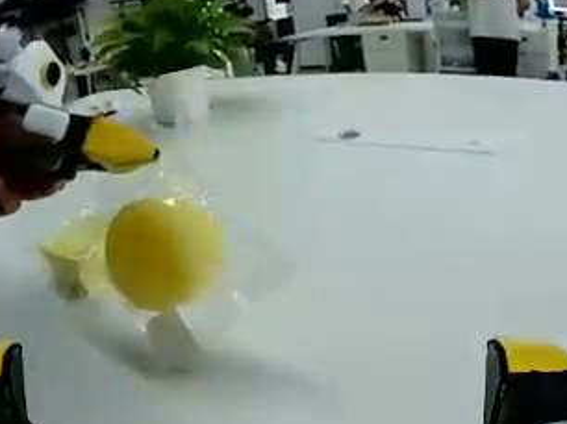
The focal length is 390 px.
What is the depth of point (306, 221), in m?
0.421
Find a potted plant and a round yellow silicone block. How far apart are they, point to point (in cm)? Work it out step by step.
Potted plant: at (160, 45), depth ≈ 80.7 cm
Round yellow silicone block: at (163, 247), depth ≈ 23.4 cm
Gap across the image ≈ 36.6 cm
Depth gap = 80.7 - 23.4 = 57.3 cm
Straight-line distance = √(gap across the image² + depth gap²) = √(36.6² + 57.3²) = 68.0 cm
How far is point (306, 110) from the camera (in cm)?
84.8
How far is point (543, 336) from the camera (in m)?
0.205
